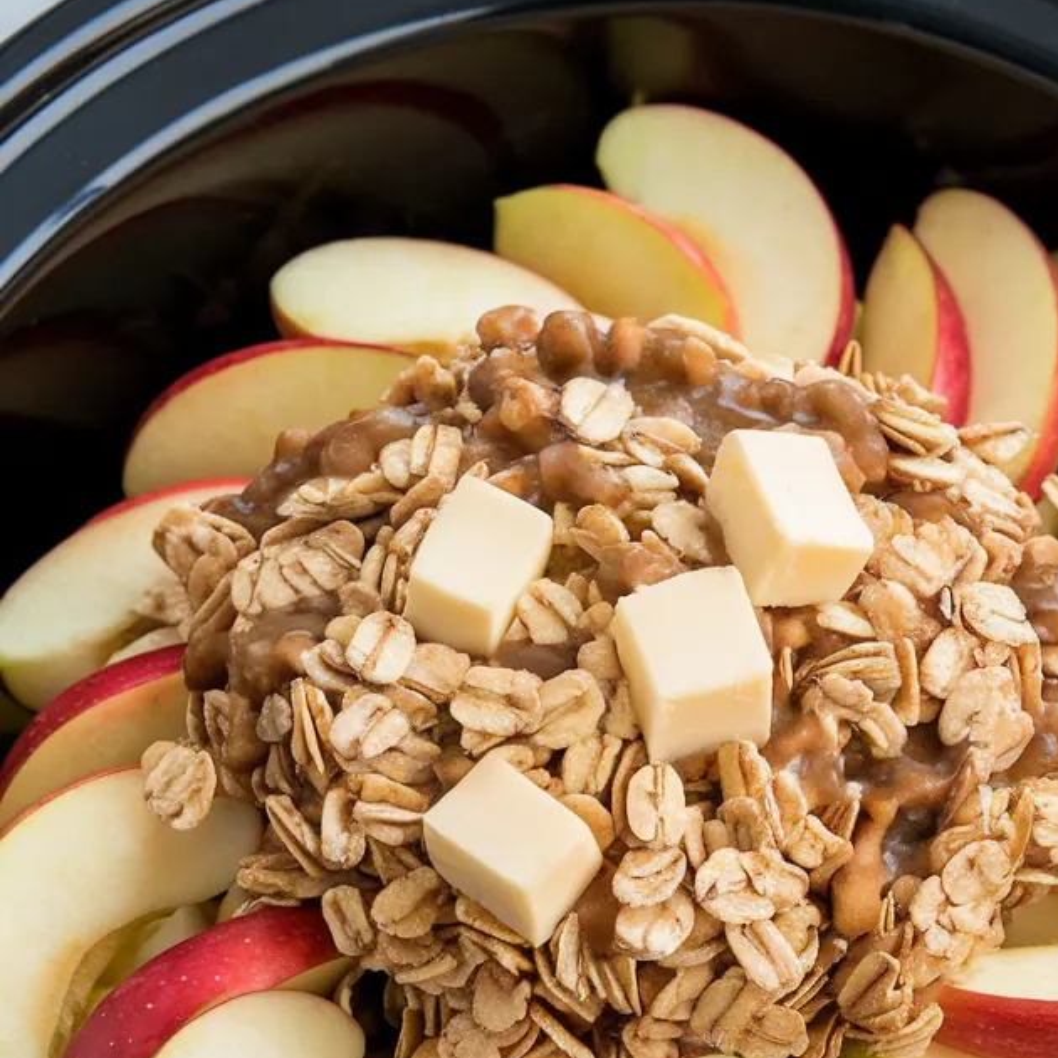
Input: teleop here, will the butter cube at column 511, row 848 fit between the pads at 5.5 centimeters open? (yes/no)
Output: Yes.
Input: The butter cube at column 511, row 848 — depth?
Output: 57.8 centimeters or so.
